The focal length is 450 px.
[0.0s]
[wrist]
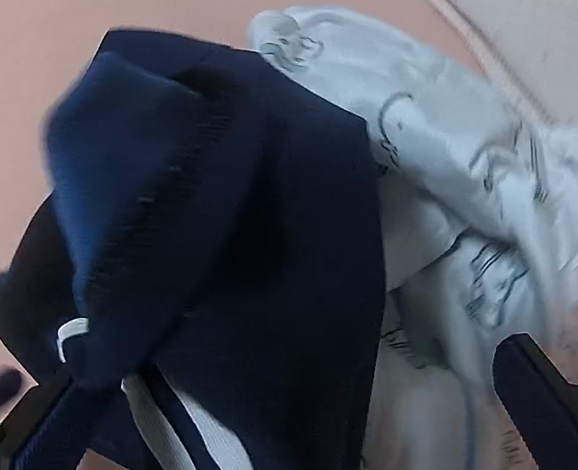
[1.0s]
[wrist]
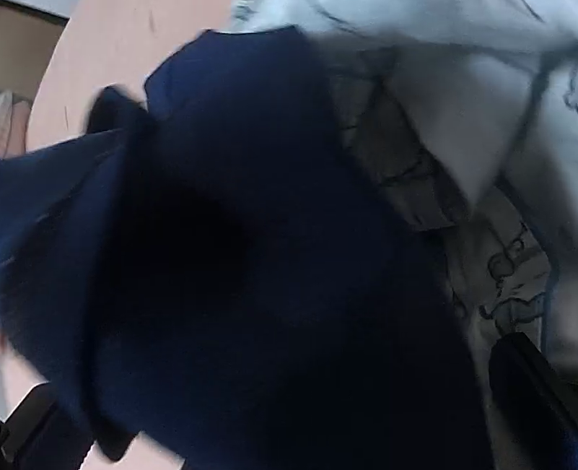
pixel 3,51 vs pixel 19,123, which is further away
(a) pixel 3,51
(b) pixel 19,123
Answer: a
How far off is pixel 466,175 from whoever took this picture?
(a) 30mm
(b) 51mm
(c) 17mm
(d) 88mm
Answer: d
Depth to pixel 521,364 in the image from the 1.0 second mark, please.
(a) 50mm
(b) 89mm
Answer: b
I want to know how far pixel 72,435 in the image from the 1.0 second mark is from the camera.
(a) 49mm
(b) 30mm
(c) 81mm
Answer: c
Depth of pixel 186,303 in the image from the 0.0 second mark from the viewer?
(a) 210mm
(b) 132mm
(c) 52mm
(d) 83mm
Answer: d
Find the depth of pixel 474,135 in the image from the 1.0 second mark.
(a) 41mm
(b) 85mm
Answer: b
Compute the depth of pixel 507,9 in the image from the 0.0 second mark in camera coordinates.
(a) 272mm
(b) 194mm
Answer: a
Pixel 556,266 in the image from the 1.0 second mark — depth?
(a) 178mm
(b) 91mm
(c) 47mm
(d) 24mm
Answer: b
